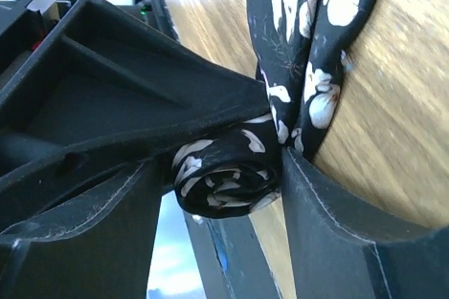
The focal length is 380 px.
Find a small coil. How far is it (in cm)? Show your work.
Pixel: (225, 181)
Endpoints: (176, 194), (280, 155)
Size in the image = √((280 - 176)² + (194 - 155)²) = 111 px
True size ≈ 4.0 cm
Depth = focal length · true size / size in the image = 380 · 4.0 / 111 = 13.7 cm
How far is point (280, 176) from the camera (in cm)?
14.0
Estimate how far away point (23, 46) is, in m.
0.132
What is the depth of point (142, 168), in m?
0.121
